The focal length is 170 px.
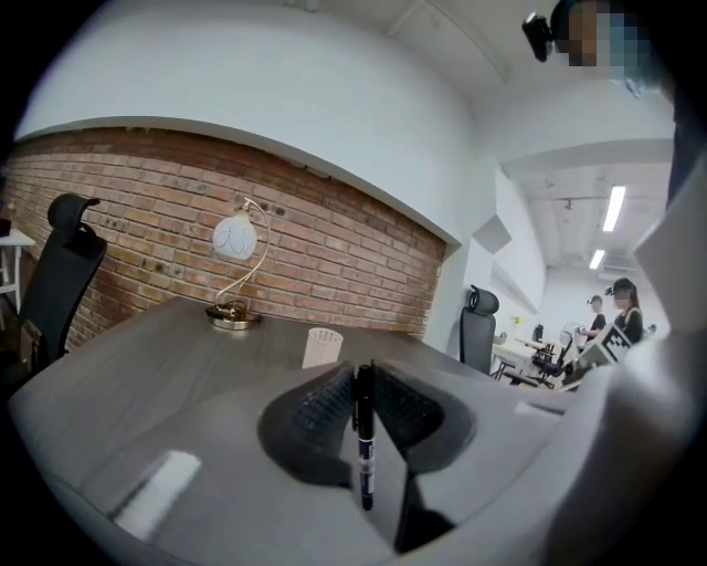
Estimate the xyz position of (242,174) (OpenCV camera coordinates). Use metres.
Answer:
(-0.472, -0.445, 0.542)

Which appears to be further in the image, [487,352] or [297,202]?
[487,352]

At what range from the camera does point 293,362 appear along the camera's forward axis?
39.0cm

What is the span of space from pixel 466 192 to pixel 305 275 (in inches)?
48.14

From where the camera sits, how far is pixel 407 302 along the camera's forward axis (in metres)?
0.994

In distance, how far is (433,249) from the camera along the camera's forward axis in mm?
1052

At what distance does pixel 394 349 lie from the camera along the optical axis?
66.7 cm

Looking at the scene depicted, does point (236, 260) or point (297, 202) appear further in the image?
point (297, 202)

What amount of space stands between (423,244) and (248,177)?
3.310 feet

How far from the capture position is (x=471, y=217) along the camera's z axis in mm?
949

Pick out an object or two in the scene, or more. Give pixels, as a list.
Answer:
- pen (363, 465)

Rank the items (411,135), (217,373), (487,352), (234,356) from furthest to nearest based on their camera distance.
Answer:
(487,352)
(411,135)
(234,356)
(217,373)

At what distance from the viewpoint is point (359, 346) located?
61.7 centimetres

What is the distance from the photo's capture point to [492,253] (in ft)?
3.609

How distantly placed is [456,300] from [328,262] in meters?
0.813

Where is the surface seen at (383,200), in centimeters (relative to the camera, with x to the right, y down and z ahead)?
(13.6, -39.9, 77.0)

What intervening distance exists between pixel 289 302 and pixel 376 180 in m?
0.654

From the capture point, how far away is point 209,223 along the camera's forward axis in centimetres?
51.5
